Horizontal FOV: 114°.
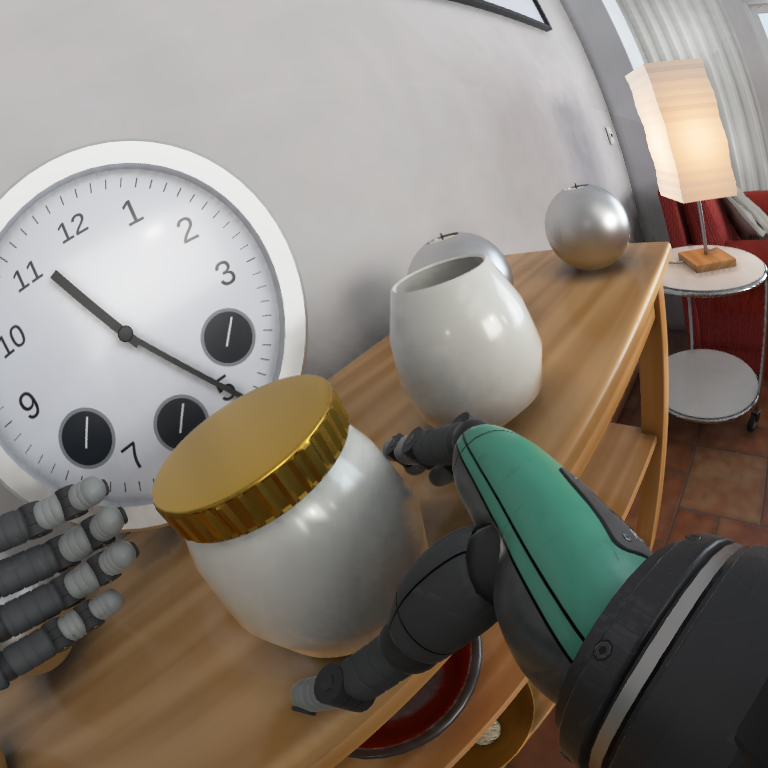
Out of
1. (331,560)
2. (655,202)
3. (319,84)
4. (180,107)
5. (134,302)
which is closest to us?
(331,560)

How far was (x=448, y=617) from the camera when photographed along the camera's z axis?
0.086 m

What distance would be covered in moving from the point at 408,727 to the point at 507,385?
0.421 meters

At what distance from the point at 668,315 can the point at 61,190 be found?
2.317m

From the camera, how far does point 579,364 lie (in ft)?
0.990

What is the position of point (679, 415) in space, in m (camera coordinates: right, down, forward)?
(0.997, 0.106, 1.030)

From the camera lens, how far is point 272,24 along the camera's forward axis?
386 millimetres

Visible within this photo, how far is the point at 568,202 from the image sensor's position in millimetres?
423

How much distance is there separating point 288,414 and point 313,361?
1.242 ft

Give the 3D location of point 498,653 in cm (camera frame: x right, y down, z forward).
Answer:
(14.8, 34.9, 39.8)

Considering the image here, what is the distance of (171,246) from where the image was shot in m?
0.286

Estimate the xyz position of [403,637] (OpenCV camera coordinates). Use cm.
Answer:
(0.6, 7.4, 9.6)

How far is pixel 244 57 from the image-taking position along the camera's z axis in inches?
14.86

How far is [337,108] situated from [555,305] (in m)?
0.433

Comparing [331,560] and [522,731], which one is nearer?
[331,560]

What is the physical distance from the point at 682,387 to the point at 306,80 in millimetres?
1458

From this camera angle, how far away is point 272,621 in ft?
0.410

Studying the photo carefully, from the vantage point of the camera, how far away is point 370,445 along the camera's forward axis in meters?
0.164

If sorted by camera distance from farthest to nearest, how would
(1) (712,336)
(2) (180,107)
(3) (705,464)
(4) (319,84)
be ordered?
1. (1) (712,336)
2. (3) (705,464)
3. (4) (319,84)
4. (2) (180,107)

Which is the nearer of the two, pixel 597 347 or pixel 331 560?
pixel 331 560

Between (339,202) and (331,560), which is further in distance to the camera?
(339,202)

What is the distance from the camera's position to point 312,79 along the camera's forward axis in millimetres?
447

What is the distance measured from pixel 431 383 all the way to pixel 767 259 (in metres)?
1.587
